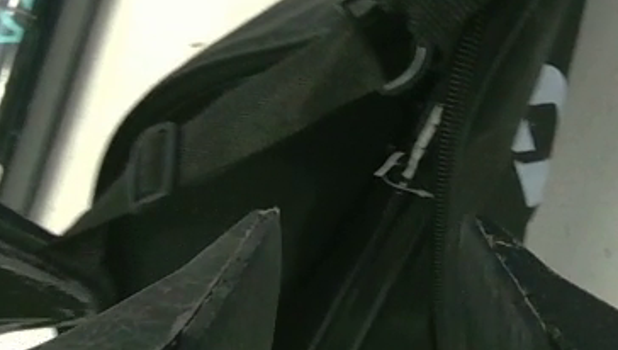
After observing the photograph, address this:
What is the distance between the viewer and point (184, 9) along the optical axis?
507mm

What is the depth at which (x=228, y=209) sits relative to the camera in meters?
0.228

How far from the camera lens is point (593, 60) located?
0.320 metres

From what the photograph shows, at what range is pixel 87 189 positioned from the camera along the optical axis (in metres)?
0.559

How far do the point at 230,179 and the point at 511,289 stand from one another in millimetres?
128

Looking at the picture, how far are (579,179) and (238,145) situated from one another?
0.186m

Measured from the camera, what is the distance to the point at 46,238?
0.745 ft

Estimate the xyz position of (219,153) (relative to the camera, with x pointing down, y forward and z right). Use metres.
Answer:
(-0.006, 0.200, -0.023)

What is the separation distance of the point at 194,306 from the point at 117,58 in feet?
1.578

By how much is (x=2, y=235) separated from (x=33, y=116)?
0.373 m

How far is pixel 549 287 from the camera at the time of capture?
0.099 metres

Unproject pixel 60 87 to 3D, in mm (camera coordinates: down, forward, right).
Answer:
(-67, 572, -185)

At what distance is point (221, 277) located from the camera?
107 millimetres

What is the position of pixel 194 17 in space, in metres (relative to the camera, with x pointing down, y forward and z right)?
(-0.106, 0.499, -0.075)

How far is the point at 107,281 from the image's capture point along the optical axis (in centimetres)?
23.4

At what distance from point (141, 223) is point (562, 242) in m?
0.190

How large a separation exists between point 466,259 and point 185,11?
415 millimetres

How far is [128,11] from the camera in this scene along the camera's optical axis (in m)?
0.546
